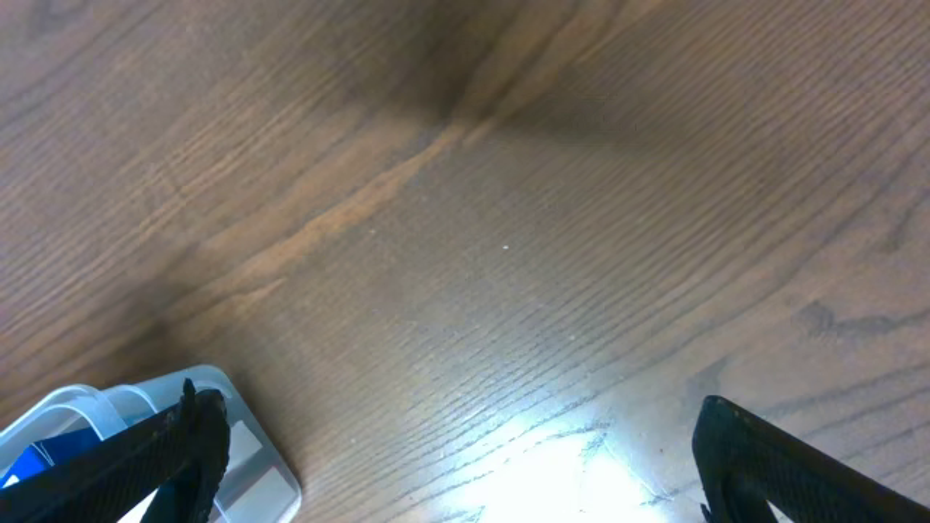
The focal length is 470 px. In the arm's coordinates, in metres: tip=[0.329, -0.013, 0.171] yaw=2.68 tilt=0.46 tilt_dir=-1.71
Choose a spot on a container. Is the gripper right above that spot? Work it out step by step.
Container: at (256, 499)
Going straight down, the gripper lands at: (510, 322)
Error right in the picture ≈ -0.140 m
Error up in the picture ≈ -0.101 m
Picture right, in the arm's axes = (cos(yaw), sin(yaw)) = (cos(2.68), sin(2.68)) = (-0.895, 0.445)
Picture up, in the arm's axes = (-sin(yaw), cos(yaw)) = (-0.445, -0.895)
Move = error right × picture right + error up × picture up = -0.140 × (-0.895, 0.445) + (-0.101) × (-0.445, -0.895) = (0.170, 0.028) m
New position = tip + move = (0.329, -0.013) + (0.170, 0.028) = (0.499, 0.015) m
Distance to move = √(0.170² + 0.028²) = 0.172 m
Lined up (within 0.02 m)? 0.172 ≥ 0.02, so no
